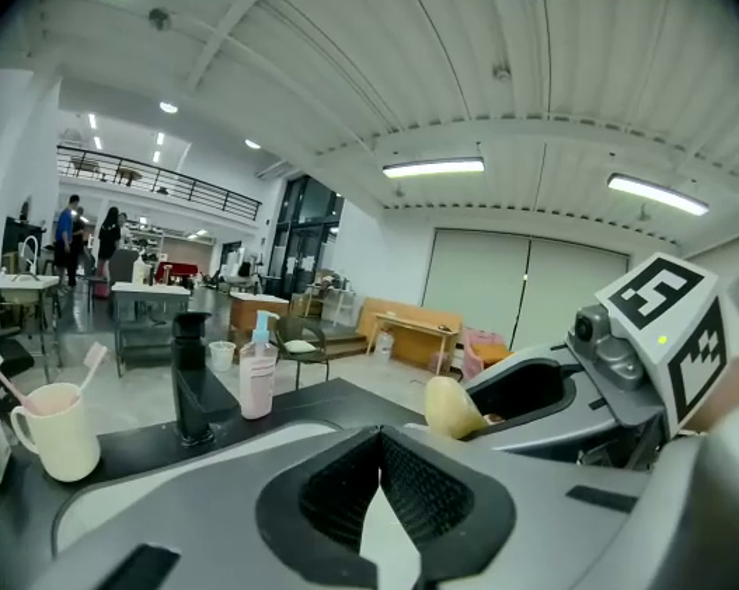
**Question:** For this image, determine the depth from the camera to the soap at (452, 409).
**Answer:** 0.12 m

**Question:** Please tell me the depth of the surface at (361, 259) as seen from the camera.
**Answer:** 4.68 m

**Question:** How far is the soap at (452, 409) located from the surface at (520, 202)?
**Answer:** 3.88 m

